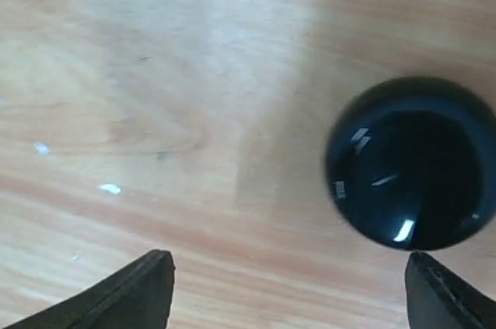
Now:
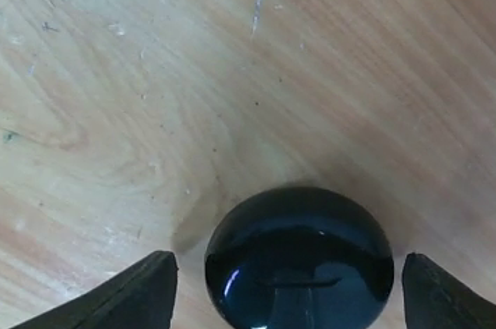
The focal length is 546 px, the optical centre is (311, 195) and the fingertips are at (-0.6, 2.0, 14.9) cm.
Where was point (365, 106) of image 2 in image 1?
out of view
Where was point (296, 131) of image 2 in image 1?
[349, 41]
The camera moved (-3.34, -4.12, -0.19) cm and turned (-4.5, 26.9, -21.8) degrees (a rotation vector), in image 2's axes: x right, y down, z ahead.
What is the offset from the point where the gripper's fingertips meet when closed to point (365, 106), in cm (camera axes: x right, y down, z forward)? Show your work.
Same point in image 1: out of view, so can't triangulate
Depth ≈ 12.9 cm
Right of the camera = (x − centre x) × depth / focal length = (365 − 311) × 12.9 / 546 = 1.3 cm
Down from the camera = (y − centre y) × depth / focal length = (106 − 195) × 12.9 / 546 = -2.1 cm
Offset = (right, down, depth) − fingertips = (1.3, -2.1, 12.9) − (-0.6, 2.0, 14.9) = (1.9, -4.1, -2.0) cm
Would the fingertips close on that exact spot? no
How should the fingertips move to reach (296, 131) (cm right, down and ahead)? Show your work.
Same point in image 1: (349, 41)
Lens distortion: small
With the camera's turn undone = (349, 41) rotated by (4.5, -26.9, 21.8) degrees = (156, -40)
Disparity in y = -40 − 131 = -171 px
Pixels from centre = -40 − 195 = -235 px
Depth = (focal length × move down − pixels from centre × move ahead) / disparity = (546 × (-4.12) − (-235) × (-0.19)) / (-171) = (-2249.52 − 44.65) / (-171) = -2294.17 / (-171) = 13.4 cm
Right of the camera = (x − centre x) × depth / focal length = (296 − 311) × 13.4 / 546 = -0.4 cm
Down from the camera = (y − centre y) × depth / focal length = (131 − 195) × 13.4 / 546 = -1.6 cm
Offset = (right, down, depth) − fingertips = (-0.4, -1.6, 13.4) − (-0.6, 2.0, 14.9) = (0.2, -3.6, -1.5) cm
Would the fingertips close on that exact spot? no
